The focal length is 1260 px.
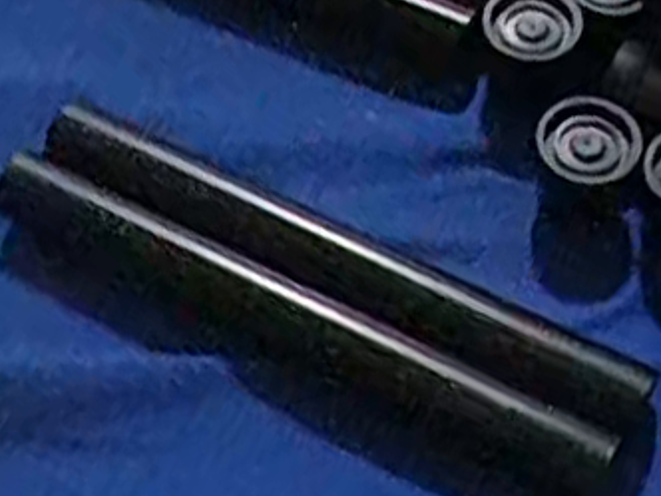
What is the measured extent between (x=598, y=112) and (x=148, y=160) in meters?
0.153

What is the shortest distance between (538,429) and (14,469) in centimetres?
15.8

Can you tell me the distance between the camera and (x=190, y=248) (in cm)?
41.8

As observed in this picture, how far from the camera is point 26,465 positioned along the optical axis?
397 mm

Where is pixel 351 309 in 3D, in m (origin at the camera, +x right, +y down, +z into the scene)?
(0.007, 0.019, 0.402)

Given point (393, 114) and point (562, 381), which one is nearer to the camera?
point (562, 381)

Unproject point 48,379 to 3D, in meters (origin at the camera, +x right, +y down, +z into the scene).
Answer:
(-0.086, 0.041, 0.408)

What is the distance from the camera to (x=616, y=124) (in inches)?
16.33

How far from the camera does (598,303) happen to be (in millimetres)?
406

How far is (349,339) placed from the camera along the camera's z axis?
0.401m

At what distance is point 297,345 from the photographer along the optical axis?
406mm

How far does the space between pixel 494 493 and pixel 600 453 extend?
3.5 centimetres

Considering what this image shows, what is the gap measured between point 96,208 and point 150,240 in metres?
0.023

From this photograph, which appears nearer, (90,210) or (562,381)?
(562,381)

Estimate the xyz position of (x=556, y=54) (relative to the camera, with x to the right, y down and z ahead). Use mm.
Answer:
(78, -67, 428)

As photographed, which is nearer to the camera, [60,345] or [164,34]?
[60,345]

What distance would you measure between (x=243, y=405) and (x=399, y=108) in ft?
0.406

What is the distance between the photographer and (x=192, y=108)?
0.445m

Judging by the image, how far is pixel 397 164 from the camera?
440 millimetres

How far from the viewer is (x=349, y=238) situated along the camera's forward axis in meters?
0.418

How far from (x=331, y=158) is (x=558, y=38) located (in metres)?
0.088
